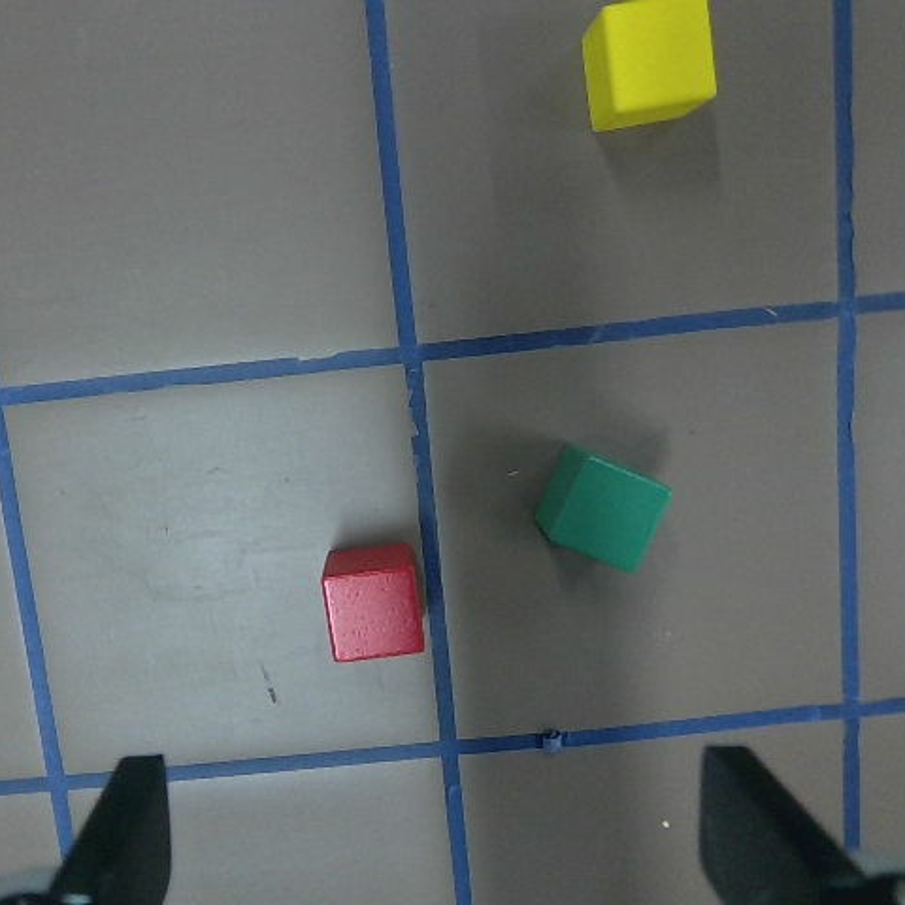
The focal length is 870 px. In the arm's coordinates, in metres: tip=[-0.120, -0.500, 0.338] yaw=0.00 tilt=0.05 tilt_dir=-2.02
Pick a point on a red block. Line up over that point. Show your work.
Red block: pixel (368, 583)
Where the gripper would land: (395, 463)
Error right in the picture ≈ -0.015 m
Error up in the picture ≈ -0.055 m
Picture right, in the arm's axes = (cos(yaw), sin(yaw)) = (cos(0.00), sin(0.00)) = (1.000, 0.000)
Picture up, in the arm's axes = (-sin(yaw), cos(yaw)) = (0.000, 1.000)
Move = error right × picture right + error up × picture up = -0.015 × (1.000, 0.000) + (-0.055) × (0.000, 1.000) = (-0.015, -0.055) m
New position = tip + move = (-0.120, -0.500) + (-0.015, -0.055) = (-0.135, -0.555) m
Distance to move = √((-0.015)² + (-0.055)²) = 0.057 m
Lined up before the move (within 0.02 m)? 0.057 ≥ 0.02, so no
